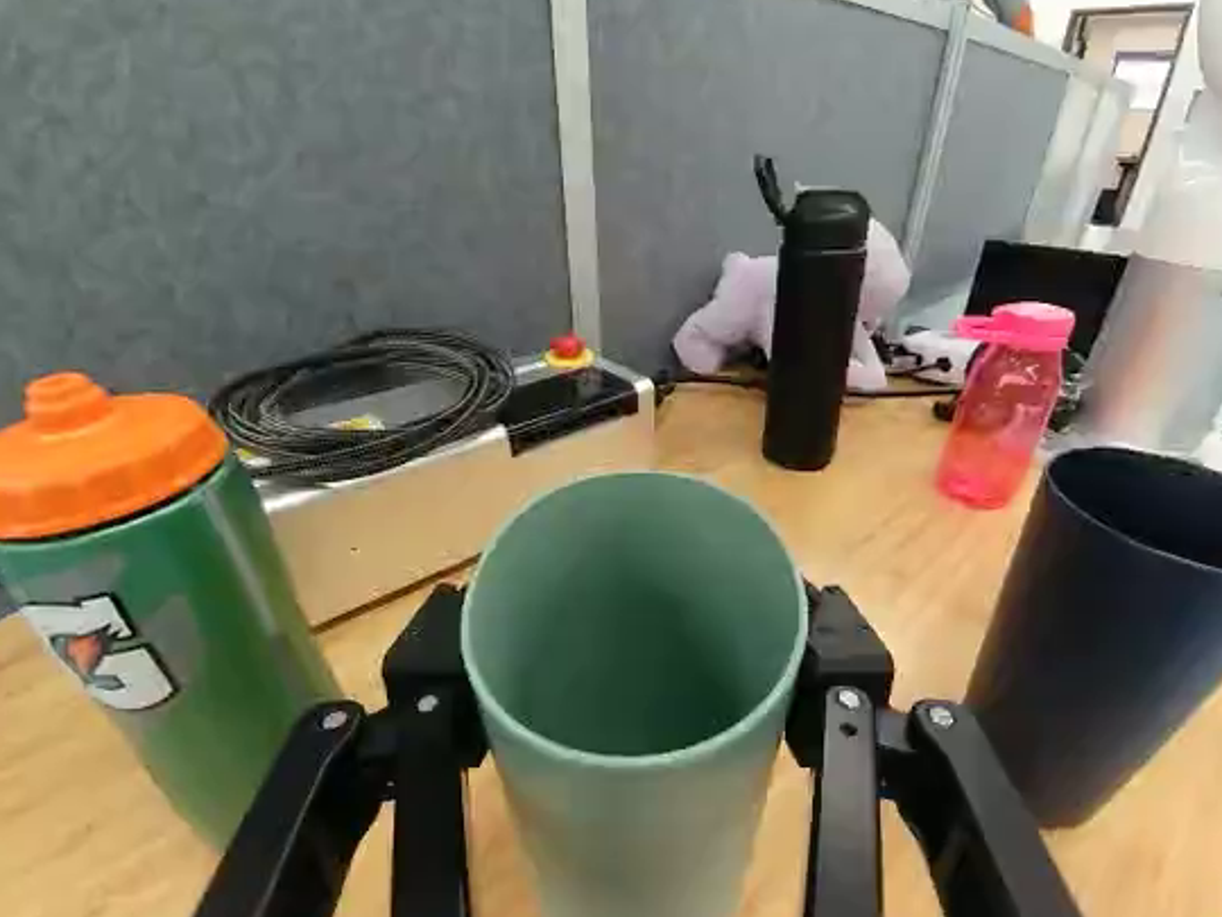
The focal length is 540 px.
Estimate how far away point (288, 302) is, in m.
0.436
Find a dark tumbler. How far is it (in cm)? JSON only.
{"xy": [1132, 623], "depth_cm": 19.0}
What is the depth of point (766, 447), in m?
0.556
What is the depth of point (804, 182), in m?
0.825
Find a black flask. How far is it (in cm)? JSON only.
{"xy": [813, 331], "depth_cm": 47.4}
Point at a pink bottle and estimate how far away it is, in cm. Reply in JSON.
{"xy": [1008, 408], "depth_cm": 43.6}
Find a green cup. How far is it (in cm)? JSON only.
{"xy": [659, 847], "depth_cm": 11.0}
